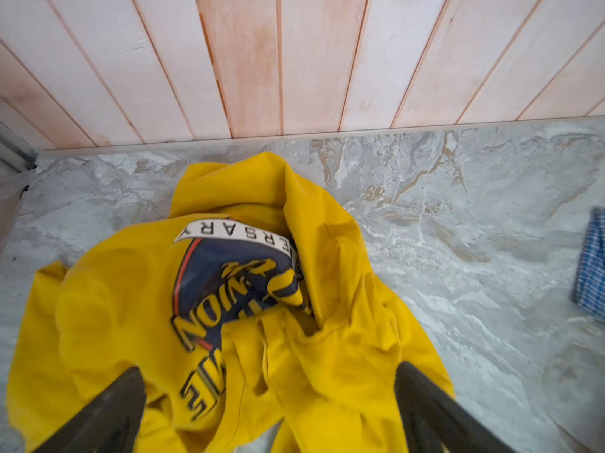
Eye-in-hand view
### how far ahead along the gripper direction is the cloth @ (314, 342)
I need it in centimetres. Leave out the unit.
5.1

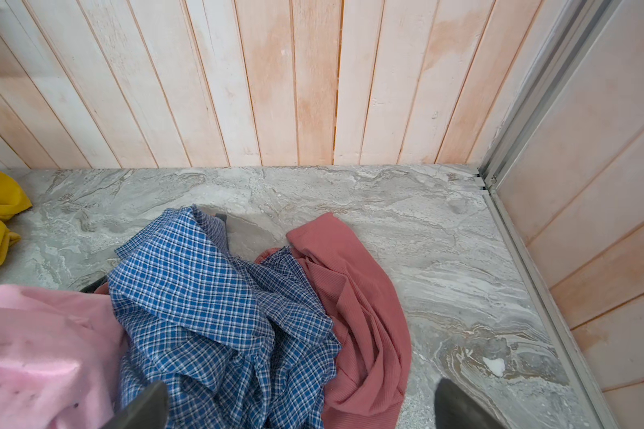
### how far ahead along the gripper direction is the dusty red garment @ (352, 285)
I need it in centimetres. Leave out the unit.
19.4

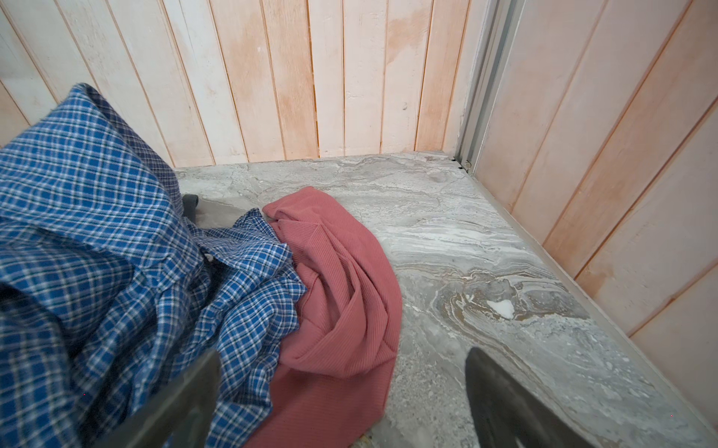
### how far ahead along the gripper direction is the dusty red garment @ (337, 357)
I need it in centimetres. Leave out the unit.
4.4

